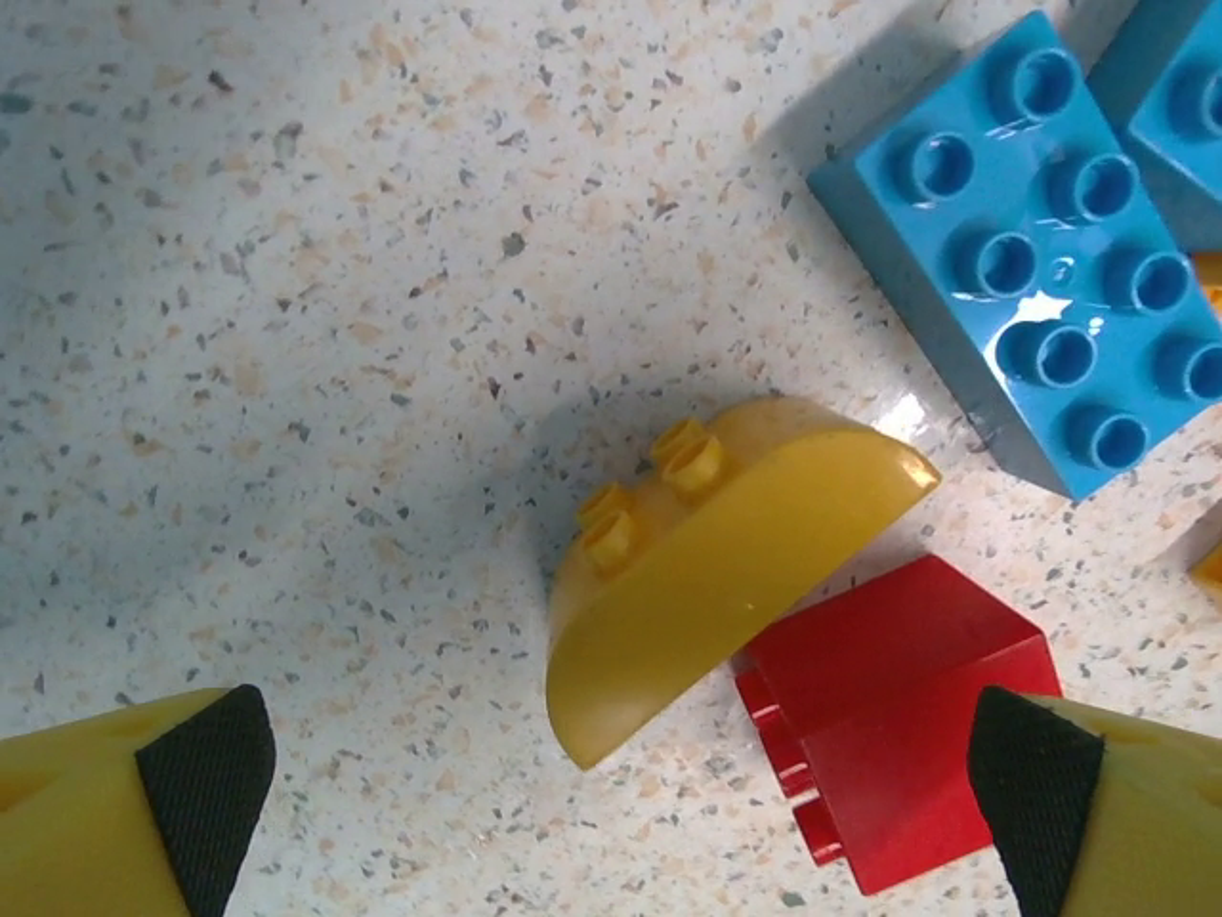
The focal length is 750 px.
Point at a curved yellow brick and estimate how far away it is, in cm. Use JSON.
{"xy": [684, 562], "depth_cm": 9.8}
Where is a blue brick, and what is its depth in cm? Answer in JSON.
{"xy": [995, 209], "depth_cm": 10.2}
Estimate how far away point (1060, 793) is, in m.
0.075
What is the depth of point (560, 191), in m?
0.116
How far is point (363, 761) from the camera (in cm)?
13.5
